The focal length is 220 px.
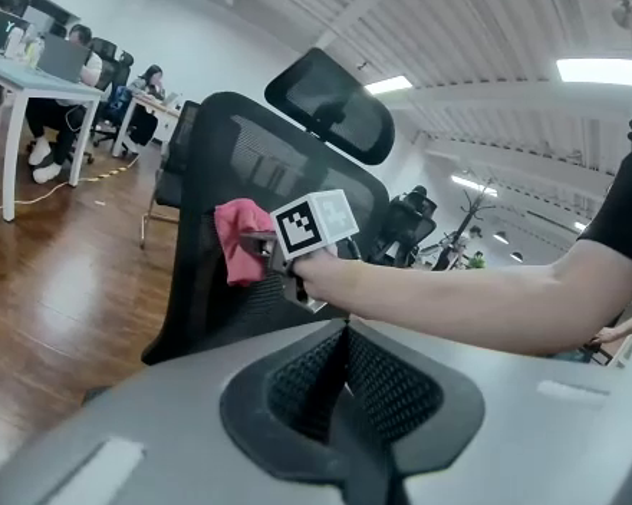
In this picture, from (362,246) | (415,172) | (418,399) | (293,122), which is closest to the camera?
(418,399)

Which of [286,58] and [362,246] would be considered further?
[286,58]

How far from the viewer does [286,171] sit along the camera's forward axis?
1.318 ft

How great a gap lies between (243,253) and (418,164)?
186.24 inches

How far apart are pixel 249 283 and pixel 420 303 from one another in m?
0.27

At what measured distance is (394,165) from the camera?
4198 mm

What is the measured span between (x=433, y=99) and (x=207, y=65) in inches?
136.57

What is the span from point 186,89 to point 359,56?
9.018 ft

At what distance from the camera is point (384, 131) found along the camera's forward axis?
0.46 m

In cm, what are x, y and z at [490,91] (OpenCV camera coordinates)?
(190.5, -173.6, 152.4)

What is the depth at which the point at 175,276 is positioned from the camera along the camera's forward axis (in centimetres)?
32.8

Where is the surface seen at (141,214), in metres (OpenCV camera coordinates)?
(-1.374, -0.251, 1.472)

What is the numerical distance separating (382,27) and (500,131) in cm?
223.6

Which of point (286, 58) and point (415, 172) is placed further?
point (415, 172)

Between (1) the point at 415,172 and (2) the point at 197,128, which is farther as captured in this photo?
(1) the point at 415,172

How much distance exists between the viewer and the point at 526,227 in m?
3.29

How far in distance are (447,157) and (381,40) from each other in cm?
267.0

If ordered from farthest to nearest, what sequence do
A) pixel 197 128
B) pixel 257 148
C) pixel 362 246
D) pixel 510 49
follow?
pixel 510 49 → pixel 362 246 → pixel 257 148 → pixel 197 128

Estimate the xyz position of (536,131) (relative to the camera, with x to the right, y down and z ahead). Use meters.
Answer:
(2.762, -1.440, 1.642)

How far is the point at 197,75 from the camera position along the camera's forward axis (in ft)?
8.16

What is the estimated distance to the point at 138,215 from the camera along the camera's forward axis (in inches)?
56.70

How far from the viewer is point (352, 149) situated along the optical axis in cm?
48.3

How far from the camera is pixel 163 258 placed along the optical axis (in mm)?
1249
